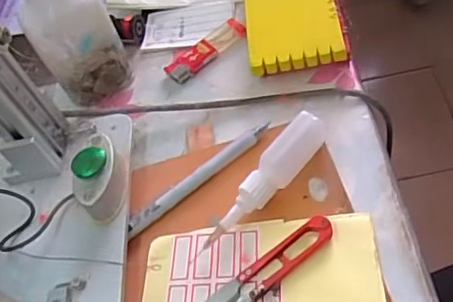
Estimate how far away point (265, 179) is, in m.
0.348
